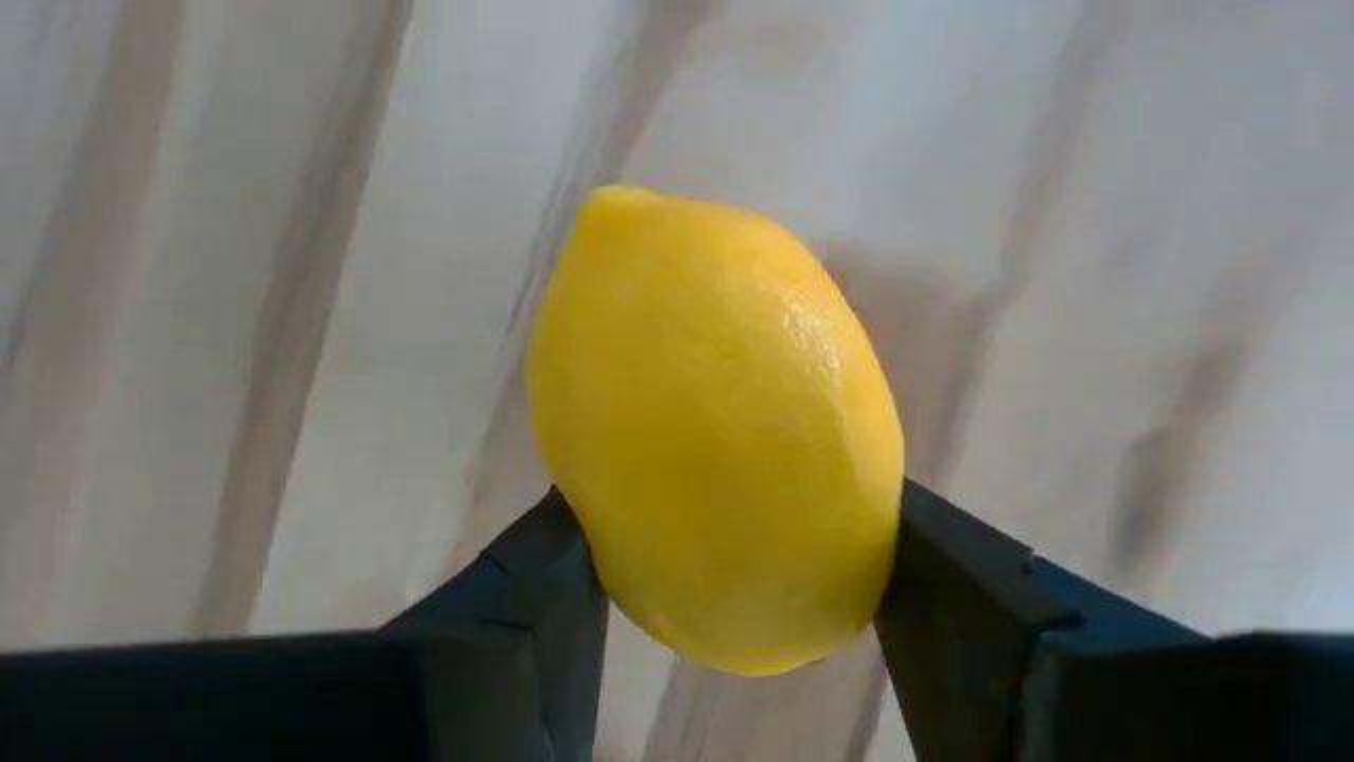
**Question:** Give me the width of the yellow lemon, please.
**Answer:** 4.1 cm

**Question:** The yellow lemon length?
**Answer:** 6.6 cm

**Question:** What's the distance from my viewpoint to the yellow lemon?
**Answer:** 7.7 cm

